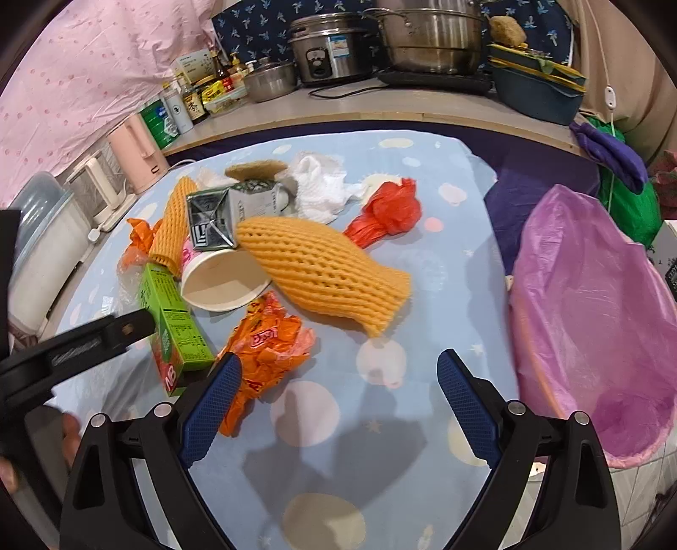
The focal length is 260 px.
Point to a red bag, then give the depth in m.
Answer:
(389, 212), 0.211 m

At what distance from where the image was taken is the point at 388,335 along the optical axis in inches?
7.29

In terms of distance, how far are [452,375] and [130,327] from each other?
181 mm

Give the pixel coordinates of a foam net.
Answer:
[322, 267]

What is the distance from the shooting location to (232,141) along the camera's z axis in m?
0.549

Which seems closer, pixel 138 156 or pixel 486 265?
pixel 486 265

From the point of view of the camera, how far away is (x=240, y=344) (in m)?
0.148

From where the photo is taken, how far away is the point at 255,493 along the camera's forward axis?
127 millimetres

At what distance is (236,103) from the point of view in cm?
71.4

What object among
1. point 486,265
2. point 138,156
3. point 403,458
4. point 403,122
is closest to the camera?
point 403,458

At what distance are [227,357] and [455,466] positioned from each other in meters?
0.148

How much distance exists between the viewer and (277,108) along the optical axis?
0.559m

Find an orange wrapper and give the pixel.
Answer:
(267,350)

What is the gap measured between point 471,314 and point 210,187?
31.1 cm

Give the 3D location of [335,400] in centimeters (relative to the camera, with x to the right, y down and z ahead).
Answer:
(-0.3, 7.7, 16.2)

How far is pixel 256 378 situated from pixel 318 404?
0.045m

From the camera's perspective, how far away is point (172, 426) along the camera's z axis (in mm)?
62

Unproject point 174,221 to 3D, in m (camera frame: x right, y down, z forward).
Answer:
(-0.173, -0.066, 0.228)

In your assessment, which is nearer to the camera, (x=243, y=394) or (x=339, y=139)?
(x=243, y=394)

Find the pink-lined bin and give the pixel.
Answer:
[601,322]

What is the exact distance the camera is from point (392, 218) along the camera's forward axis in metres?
0.216
